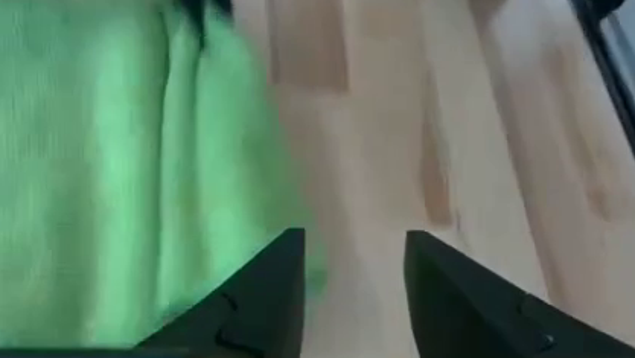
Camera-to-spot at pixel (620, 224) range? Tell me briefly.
Roughly 22.7 cm from the viewpoint.
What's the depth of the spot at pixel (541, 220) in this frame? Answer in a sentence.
The camera is 21.1 cm from the spot at pixel (541, 220).
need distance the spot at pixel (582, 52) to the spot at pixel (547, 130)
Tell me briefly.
Close to 7.3 cm.
